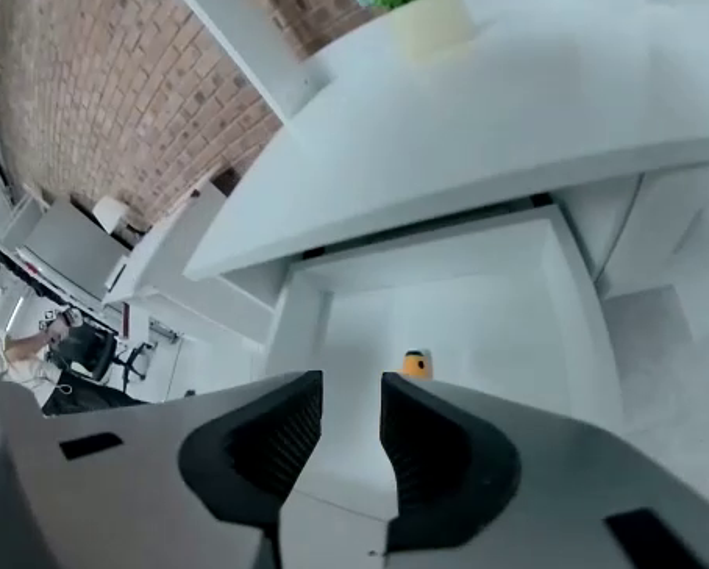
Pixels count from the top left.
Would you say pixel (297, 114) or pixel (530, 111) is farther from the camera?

Pixel (297, 114)

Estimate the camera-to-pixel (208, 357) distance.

1492 millimetres

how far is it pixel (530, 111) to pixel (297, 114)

436 millimetres

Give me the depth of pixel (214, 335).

1517 millimetres

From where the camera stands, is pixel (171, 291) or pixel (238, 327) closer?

Pixel (171, 291)

